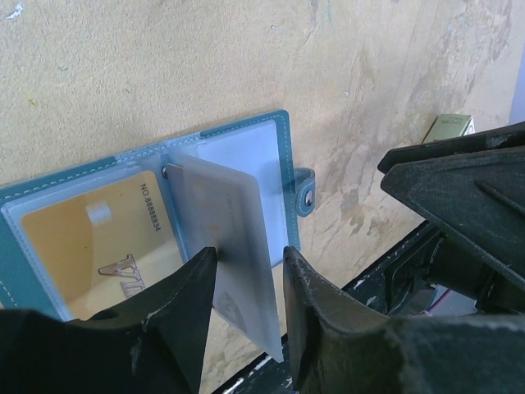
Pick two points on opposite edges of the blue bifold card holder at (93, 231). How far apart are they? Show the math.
True size ≈ 16.4 cm
Edges: (12, 185), (299, 238)
Size in pixels = √((299 - 12)² + (238 - 185)²) = 292 px
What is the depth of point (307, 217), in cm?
24.1
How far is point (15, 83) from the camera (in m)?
0.114
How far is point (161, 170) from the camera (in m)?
0.154
